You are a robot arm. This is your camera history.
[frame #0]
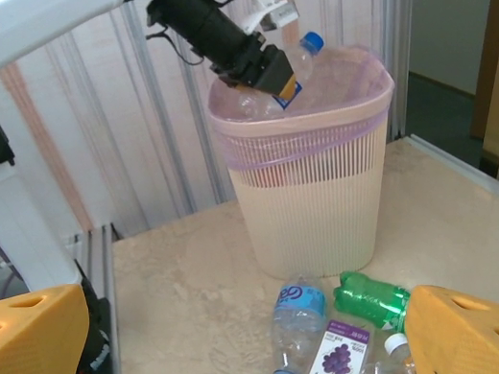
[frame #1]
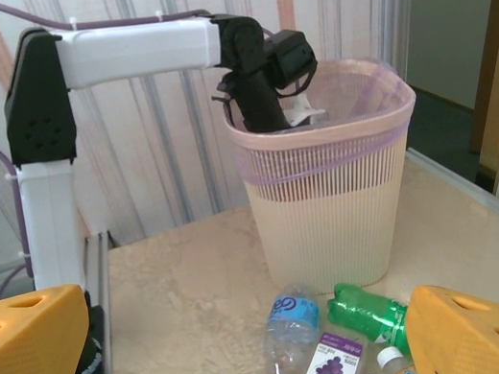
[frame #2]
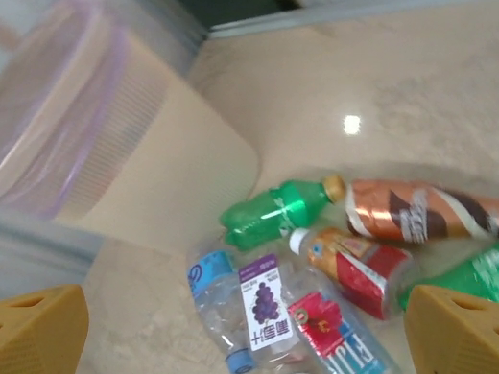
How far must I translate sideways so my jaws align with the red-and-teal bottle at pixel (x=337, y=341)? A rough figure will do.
right by 3 in

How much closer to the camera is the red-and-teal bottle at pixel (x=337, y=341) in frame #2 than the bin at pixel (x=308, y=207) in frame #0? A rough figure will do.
7 in

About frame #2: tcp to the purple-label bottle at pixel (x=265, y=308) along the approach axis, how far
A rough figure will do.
9 in

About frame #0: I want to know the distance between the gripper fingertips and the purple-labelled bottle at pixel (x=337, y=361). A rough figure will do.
17 in

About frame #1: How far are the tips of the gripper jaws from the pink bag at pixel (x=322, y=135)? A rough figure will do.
14 in

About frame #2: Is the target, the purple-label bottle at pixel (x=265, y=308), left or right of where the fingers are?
right

